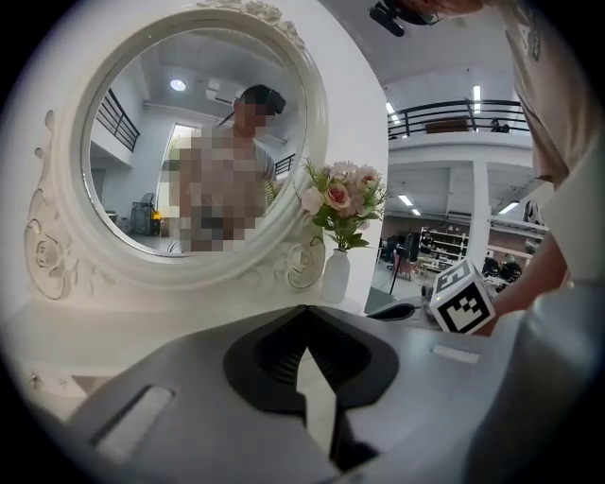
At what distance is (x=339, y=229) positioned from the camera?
10.30 inches

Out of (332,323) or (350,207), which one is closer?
(332,323)

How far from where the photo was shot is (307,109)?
275mm

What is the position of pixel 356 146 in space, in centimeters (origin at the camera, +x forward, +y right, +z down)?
(45.1, 19.2, -33.5)

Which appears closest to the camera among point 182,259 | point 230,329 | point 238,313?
point 230,329

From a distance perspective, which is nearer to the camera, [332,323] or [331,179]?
[332,323]

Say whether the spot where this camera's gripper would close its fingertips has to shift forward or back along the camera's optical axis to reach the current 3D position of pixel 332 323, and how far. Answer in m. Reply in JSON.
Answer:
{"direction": "back", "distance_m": 0.030}

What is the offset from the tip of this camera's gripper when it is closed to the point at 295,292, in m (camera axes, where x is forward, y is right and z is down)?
(0.224, -0.029, 0.078)

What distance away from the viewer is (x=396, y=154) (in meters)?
2.180

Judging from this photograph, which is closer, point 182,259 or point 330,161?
point 182,259

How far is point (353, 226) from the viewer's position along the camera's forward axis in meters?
0.271

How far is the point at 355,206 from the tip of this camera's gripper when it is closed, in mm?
175

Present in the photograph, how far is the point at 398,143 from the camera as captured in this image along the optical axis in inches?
81.48

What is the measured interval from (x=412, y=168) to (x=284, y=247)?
10.534 ft

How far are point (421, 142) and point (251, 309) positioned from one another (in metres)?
3.133

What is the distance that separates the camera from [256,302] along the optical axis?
0.899 ft

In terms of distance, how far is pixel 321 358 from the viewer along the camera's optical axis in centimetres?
8.3

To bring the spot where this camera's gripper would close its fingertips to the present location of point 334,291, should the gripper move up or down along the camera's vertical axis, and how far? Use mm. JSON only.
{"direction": "down", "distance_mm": 69}

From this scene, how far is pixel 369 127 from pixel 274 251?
26.53 inches

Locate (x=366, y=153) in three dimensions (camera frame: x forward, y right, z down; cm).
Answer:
(51.0, 25.6, -35.1)

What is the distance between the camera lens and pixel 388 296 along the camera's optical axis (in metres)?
2.311

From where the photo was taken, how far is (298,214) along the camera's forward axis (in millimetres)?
287

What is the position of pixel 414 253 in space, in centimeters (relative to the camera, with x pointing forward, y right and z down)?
(264.4, 239.6, 32.8)

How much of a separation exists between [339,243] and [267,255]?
0.153 meters

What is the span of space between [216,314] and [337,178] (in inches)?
12.46

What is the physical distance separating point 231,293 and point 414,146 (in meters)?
3.173

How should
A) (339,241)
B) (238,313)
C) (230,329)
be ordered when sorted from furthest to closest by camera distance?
(339,241)
(238,313)
(230,329)
